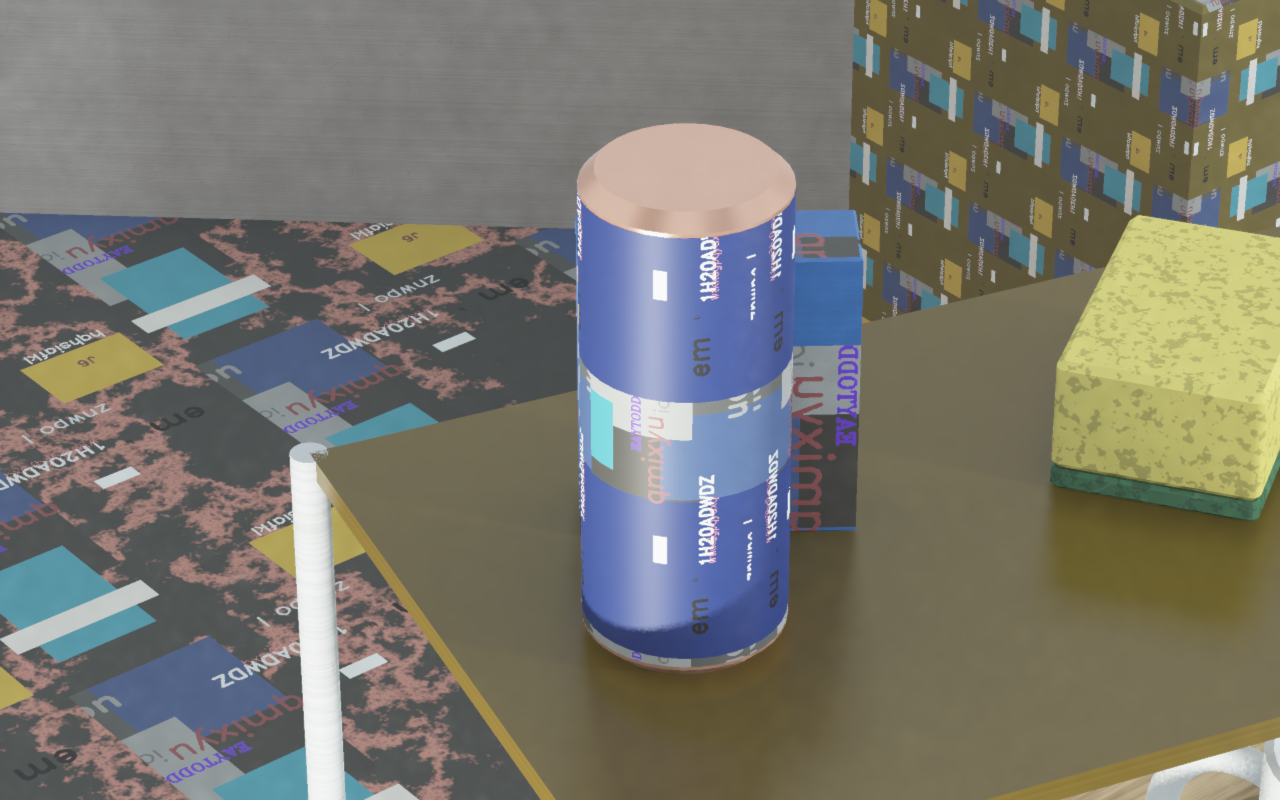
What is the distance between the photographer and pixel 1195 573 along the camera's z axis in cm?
109.0

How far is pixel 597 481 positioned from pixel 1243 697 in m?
0.172

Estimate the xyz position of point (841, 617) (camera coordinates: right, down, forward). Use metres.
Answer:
(0.052, 0.056, 1.073)

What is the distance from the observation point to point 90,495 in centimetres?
361.5

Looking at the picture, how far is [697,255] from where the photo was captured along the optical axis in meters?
0.983

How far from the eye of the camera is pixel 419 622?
3.542 feet

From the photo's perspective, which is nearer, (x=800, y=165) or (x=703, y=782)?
(x=703, y=782)

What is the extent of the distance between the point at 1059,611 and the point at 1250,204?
1.861 metres

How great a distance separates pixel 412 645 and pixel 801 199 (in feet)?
2.538

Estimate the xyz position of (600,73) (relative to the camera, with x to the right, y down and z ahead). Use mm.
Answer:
(-38, -310, 3931)

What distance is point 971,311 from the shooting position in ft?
3.959

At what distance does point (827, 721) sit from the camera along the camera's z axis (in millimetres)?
1034

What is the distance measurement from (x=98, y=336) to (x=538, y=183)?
457 millimetres

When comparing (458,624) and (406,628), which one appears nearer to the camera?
(458,624)

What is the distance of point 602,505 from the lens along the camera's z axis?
40.62 inches

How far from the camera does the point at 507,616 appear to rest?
1.074 meters

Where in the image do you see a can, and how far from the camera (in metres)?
(685, 395), 1.003 metres

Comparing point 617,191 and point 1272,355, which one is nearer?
point 617,191
